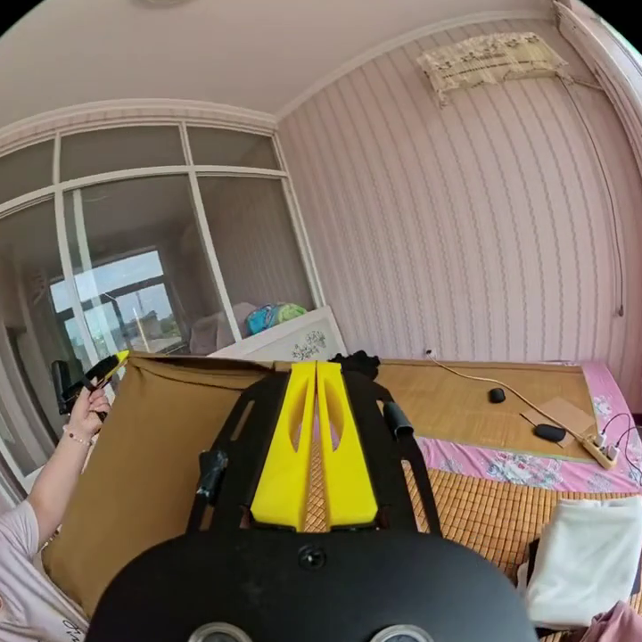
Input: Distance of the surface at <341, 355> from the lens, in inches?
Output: 81.0 inches
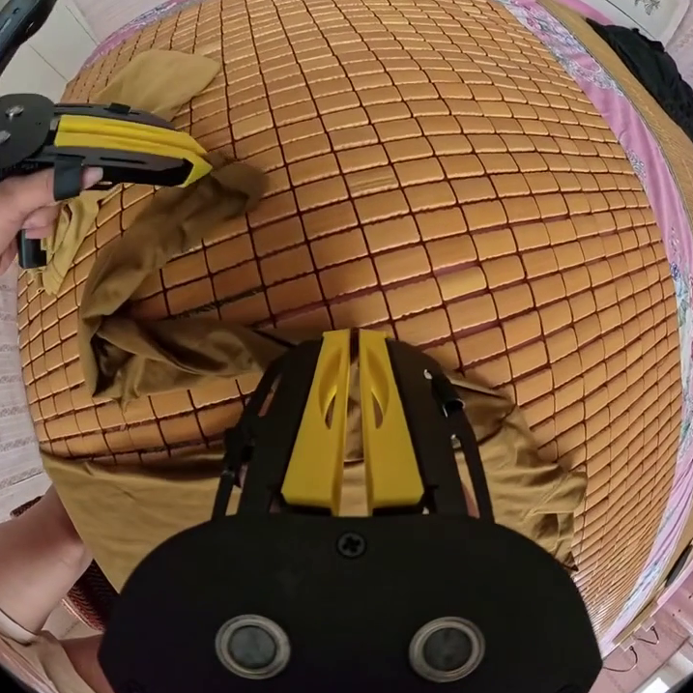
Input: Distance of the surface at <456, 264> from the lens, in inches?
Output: 7.3 inches
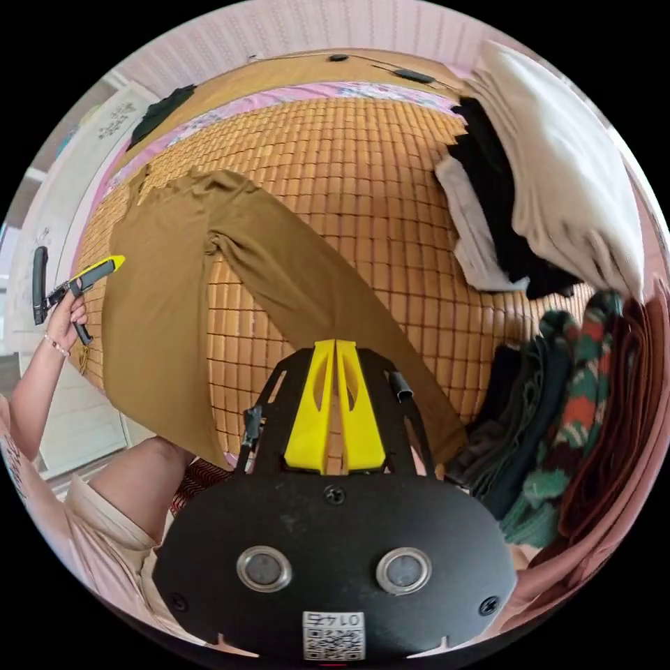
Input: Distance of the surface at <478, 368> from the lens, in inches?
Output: 8.8 inches
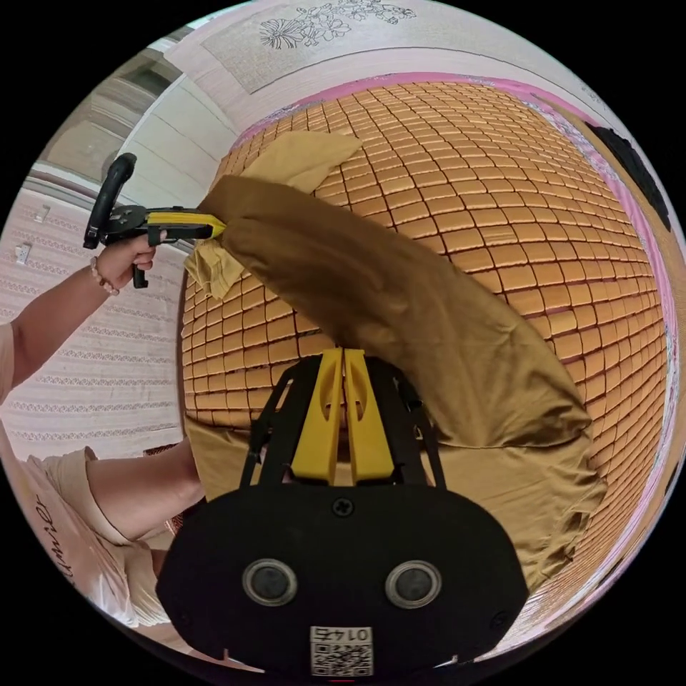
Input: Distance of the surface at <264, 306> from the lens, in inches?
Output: 8.6 inches
